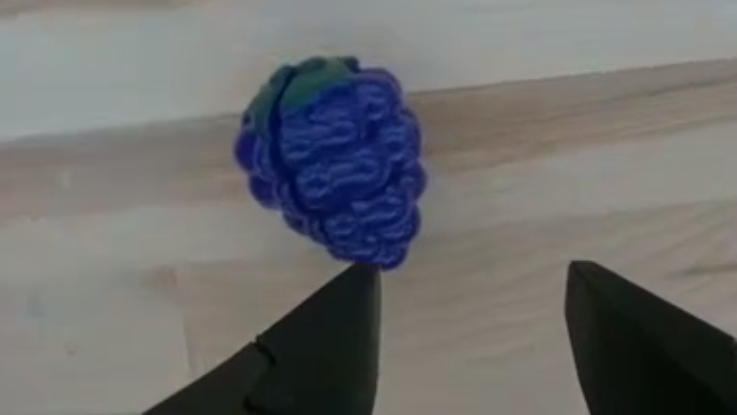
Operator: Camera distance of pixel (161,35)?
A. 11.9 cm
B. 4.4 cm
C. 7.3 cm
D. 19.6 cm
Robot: D.
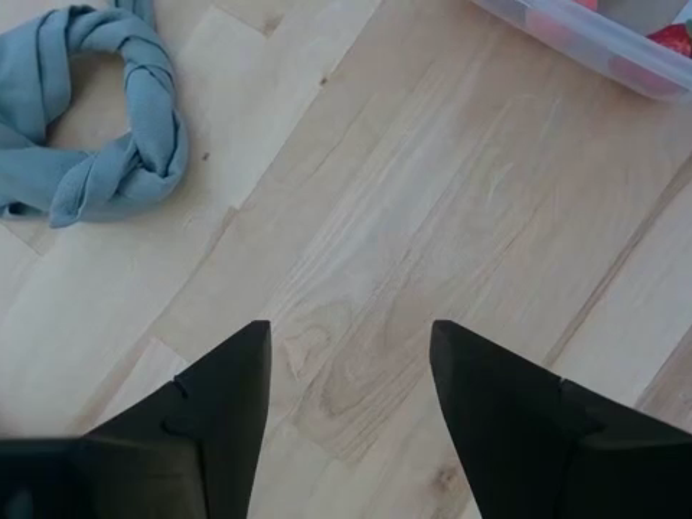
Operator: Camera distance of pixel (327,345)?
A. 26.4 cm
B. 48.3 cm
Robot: A.
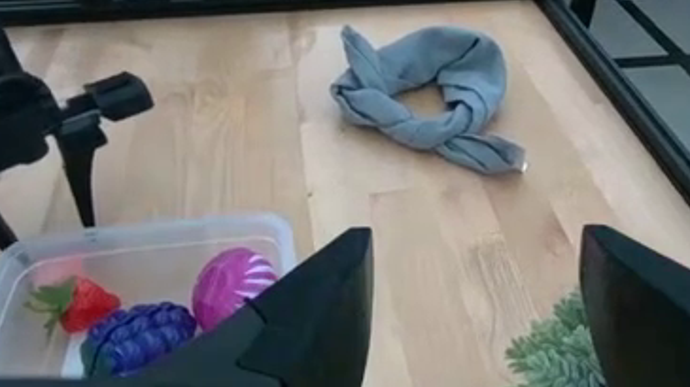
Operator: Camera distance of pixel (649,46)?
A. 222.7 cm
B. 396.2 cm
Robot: A.
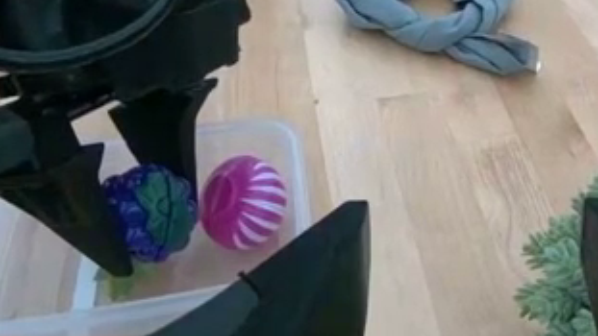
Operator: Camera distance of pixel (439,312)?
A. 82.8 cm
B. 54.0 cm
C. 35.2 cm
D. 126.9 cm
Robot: C.
